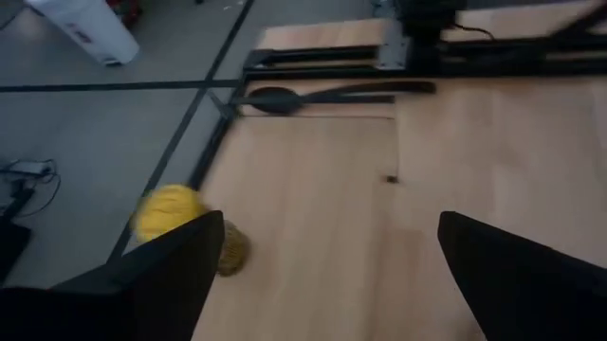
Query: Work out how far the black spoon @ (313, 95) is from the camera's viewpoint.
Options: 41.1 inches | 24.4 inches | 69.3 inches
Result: 24.4 inches
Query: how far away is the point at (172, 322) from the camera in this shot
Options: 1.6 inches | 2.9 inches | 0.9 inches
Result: 2.9 inches
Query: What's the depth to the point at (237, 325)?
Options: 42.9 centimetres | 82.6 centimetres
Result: 42.9 centimetres
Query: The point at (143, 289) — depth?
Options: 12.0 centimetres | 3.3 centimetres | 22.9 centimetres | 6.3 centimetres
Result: 6.3 centimetres
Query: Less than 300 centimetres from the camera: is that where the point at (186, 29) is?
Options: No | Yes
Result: Yes
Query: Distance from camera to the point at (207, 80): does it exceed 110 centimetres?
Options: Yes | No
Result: Yes
